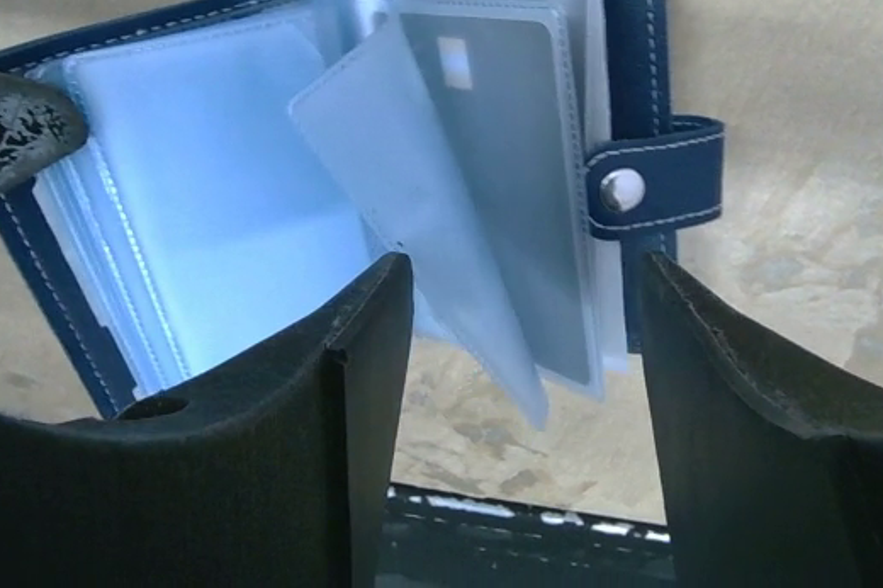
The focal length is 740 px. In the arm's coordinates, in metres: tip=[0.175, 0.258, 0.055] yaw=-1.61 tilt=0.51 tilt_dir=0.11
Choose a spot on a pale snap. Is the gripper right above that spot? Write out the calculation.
Pale snap: pixel (625, 189)
Spot straight below the gripper: (528, 241)
Offset right in the image ≈ 0.020 m
Offset up in the image ≈ 0.013 m
Image right, in the arm's axes = (cos(yaw), sin(yaw)) = (cos(-1.61), sin(-1.61)) = (-0.039, -0.999)
Image up, in the arm's axes = (-sin(yaw), cos(yaw)) = (0.999, -0.039)
Move = offset right × image right + offset up × image up = 0.020 × (-0.039, -0.999) + 0.013 × (0.999, -0.039) = (0.012, -0.020) m
New position = tip + move = (0.175, 0.258) + (0.012, -0.020) = (0.187, 0.238) m
Length of the move = √(0.012² + (-0.020)²) = 0.023 m
Lined up (within 0.02 m)? 0.023 ≥ 0.02, so no
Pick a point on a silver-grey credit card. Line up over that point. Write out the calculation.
Silver-grey credit card: pixel (518, 136)
Spot straight below the gripper: (528, 241)
Offset right in the image ≈ -0.003 m
Offset up in the image ≈ 0.023 m
Image right, in the arm's axes = (cos(yaw), sin(yaw)) = (cos(-1.61), sin(-1.61)) = (-0.039, -0.999)
Image up, in the arm's axes = (-sin(yaw), cos(yaw)) = (0.999, -0.039)
Move = offset right × image right + offset up × image up = -0.003 × (-0.039, -0.999) + 0.023 × (0.999, -0.039) = (0.023, 0.002) m
New position = tip + move = (0.175, 0.258) + (0.023, 0.002) = (0.198, 0.260) m
Length of the move = √(0.023² + 0.002²) = 0.023 m
Lined up to begin with (within 0.02 m)? 0.023 ≥ 0.02, so no
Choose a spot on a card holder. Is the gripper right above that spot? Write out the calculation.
Card holder: pixel (223, 182)
Spot straight below the gripper: (528, 241)
Offset right in the image ≈ -0.066 m
Offset up in the image ≈ 0.011 m
Image right, in the arm's axes = (cos(yaw), sin(yaw)) = (cos(-1.61), sin(-1.61)) = (-0.039, -0.999)
Image up, in the arm's axes = (-sin(yaw), cos(yaw)) = (0.999, -0.039)
Move = offset right × image right + offset up × image up = -0.066 × (-0.039, -0.999) + 0.011 × (0.999, -0.039) = (0.014, 0.066) m
New position = tip + move = (0.175, 0.258) + (0.014, 0.066) = (0.189, 0.324) m
Length of the move = √(0.014² + 0.066²) = 0.067 m
Lined up (within 0.02 m)? 0.067 ≥ 0.02, so no
